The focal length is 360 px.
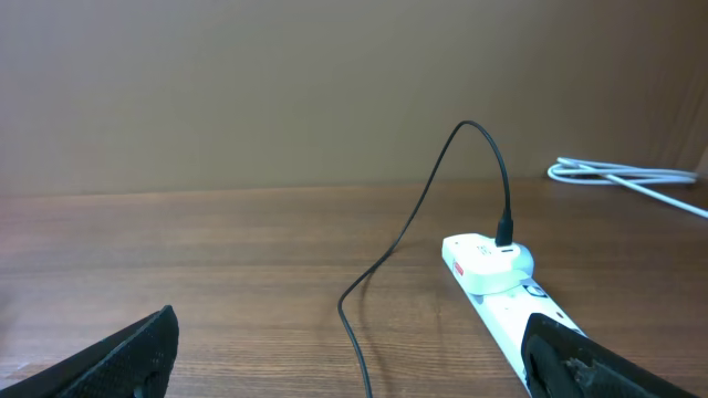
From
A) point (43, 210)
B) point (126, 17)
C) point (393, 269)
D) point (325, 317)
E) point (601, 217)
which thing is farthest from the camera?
point (43, 210)

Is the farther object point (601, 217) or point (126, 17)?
point (126, 17)

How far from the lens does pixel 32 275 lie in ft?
1.444

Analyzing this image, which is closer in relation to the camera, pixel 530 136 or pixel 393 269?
pixel 393 269

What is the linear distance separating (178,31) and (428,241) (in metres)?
0.474

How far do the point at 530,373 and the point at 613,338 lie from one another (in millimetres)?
290

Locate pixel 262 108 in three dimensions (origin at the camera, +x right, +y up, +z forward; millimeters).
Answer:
(-142, 144, 579)

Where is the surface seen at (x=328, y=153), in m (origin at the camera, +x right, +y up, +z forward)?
(-0.038, 0.076, 0.610)

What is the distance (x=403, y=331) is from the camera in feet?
1.075

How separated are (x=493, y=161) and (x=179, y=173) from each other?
21.56 inches

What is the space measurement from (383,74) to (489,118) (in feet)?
0.606

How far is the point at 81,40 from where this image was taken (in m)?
0.541

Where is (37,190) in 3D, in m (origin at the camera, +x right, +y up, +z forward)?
(-0.588, 0.014, 0.666)

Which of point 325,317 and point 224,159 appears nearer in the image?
point 325,317

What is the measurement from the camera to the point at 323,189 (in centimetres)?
61.8

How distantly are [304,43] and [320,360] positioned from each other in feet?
1.427

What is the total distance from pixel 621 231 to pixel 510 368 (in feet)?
0.932

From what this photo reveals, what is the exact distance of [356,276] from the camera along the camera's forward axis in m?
0.401

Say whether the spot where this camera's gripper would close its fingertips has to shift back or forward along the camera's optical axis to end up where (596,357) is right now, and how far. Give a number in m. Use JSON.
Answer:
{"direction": "back", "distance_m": 0.026}

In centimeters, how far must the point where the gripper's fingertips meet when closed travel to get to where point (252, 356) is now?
25.4

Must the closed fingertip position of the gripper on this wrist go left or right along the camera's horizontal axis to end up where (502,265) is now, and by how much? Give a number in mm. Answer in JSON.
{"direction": "right", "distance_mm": 135}

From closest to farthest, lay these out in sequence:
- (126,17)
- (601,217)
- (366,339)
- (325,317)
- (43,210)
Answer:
(366,339), (325,317), (601,217), (126,17), (43,210)

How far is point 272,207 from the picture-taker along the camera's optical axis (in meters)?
0.568

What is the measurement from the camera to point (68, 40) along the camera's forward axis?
54.2 centimetres

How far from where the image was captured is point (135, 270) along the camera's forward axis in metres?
0.438

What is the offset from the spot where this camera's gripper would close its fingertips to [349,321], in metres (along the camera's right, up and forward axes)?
(-0.001, -0.083, 0.247)

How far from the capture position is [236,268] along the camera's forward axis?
0.430m
